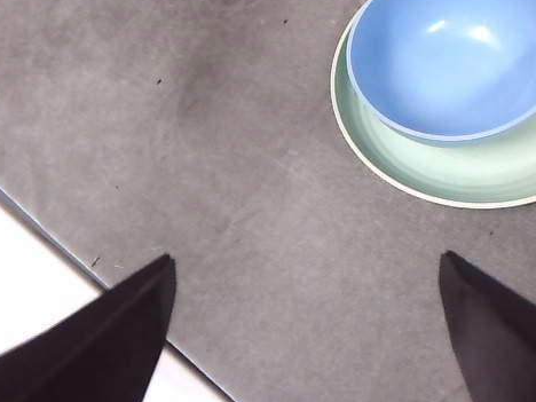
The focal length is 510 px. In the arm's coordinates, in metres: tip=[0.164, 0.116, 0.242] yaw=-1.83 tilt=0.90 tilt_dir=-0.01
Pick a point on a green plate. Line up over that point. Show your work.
Green plate: at (518, 167)
Going straight down, the gripper lands at: (414, 362)
Gap right in the image ≈ 0.080 m
Gap up in the image ≈ 0.116 m
Image right, in the arm's axes = (cos(yaw), sin(yaw)) = (cos(-1.83), sin(-1.83)) = (-0.256, -0.967)
Image up, in the arm's axes = (-sin(yaw), cos(yaw)) = (0.967, -0.256)
Move = gap right * image right + gap up * image up = 0.080 * (-0.256, -0.967) + 0.116 * (0.967, -0.256) = (0.092, -0.107) m
Goal = tip + move = (0.164, 0.116) + (0.092, -0.107) = (0.256, 0.009) m
Distance to move = sqrt(0.092^2 + (-0.107)^2) = 0.141 m
Lined up to begin with (within 0.02 m)? 0.141 >= 0.02, so no
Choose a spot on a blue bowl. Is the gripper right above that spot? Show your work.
Blue bowl: at (462, 41)
Going straight down, the gripper lands at: (414, 362)
Gap right in the image ≈ 0.058 m
Gap up in the image ≈ 0.222 m
Image right, in the arm's axes = (cos(yaw), sin(yaw)) = (cos(-1.83), sin(-1.83)) = (-0.256, -0.967)
Image up, in the arm's axes = (-sin(yaw), cos(yaw)) = (0.967, -0.256)
Move = gap right * image right + gap up * image up = 0.058 * (-0.256, -0.967) + 0.222 * (0.967, -0.256) = (0.200, -0.113) m
Goal = tip + move = (0.164, 0.116) + (0.200, -0.113) = (0.364, 0.003) m
Distance to move = sqrt(0.200^2 + (-0.113)^2) = 0.230 m
Lined up (within 0.02 m)? 0.230 >= 0.02, so no
